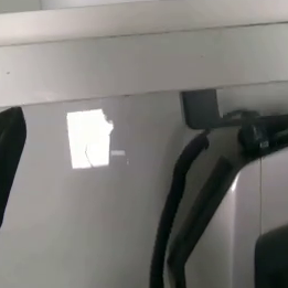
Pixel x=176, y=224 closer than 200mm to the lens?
No

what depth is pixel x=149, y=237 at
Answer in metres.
0.660m

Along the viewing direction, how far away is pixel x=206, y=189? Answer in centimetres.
45.7cm

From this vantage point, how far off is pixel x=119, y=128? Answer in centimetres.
62.0cm

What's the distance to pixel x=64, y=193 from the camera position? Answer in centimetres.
63.7cm

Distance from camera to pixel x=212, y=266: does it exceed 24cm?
Yes

